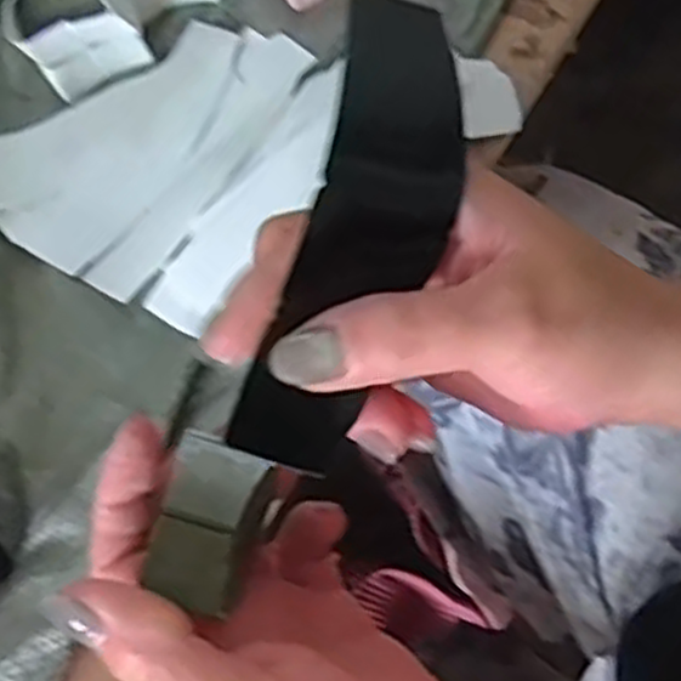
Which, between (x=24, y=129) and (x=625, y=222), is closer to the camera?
(x=24, y=129)

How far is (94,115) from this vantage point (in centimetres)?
42.9

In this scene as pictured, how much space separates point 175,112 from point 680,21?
97.0 cm

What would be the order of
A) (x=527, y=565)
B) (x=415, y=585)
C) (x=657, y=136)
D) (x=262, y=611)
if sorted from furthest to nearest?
1. (x=657, y=136)
2. (x=415, y=585)
3. (x=527, y=565)
4. (x=262, y=611)

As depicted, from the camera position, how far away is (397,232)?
26.4cm

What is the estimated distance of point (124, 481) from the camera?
0.274 m

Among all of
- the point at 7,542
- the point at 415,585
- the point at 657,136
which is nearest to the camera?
the point at 7,542

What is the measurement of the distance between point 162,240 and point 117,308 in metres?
0.034

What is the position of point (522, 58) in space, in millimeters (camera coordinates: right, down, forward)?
(84, -131, 421)

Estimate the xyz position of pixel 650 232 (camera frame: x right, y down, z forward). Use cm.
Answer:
(18.6, -6.5, 54.6)

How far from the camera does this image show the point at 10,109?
16.85 inches

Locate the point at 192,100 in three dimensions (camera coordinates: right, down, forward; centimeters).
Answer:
(-6.8, -11.1, 42.9)

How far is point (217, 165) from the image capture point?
0.402m

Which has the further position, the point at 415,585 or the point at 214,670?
the point at 415,585

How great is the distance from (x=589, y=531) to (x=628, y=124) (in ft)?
2.424

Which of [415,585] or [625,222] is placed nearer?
[625,222]

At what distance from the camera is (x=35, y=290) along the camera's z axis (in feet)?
1.295

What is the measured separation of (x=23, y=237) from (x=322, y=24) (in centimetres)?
16.7

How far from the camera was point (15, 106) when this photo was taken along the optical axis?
1.406 feet

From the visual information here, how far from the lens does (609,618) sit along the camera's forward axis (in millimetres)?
506

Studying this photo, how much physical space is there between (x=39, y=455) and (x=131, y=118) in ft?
0.523

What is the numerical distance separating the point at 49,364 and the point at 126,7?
6.15 inches

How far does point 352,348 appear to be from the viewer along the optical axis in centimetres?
23.2
